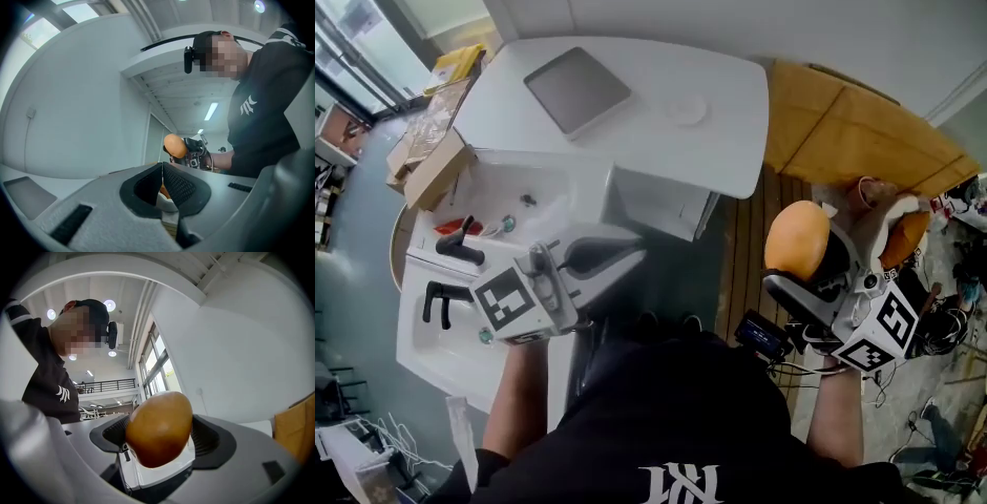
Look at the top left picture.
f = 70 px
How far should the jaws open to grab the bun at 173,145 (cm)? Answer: 8.5 centimetres.
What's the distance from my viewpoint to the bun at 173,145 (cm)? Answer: 22.1 centimetres.
